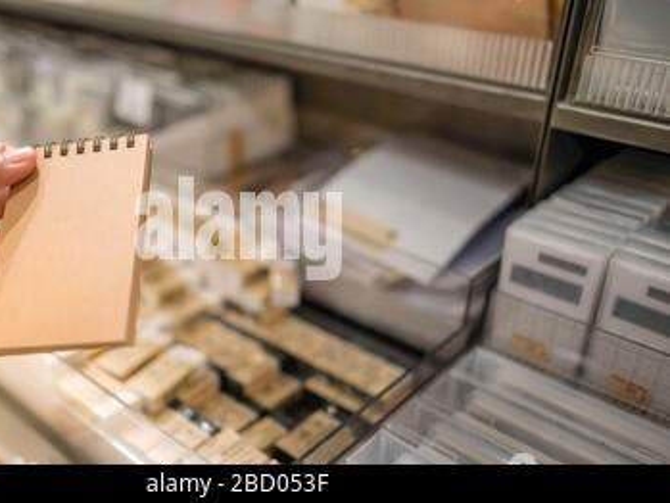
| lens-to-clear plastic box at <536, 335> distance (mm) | 757 |
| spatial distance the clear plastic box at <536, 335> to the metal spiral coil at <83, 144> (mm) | 340 |
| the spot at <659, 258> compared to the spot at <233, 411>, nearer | spot at <659, 258> |
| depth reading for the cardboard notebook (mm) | 628 |
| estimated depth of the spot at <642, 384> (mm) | 715 |
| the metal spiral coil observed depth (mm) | 676 |
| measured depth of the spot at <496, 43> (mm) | 760 |
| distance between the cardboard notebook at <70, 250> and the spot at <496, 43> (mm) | 341 |
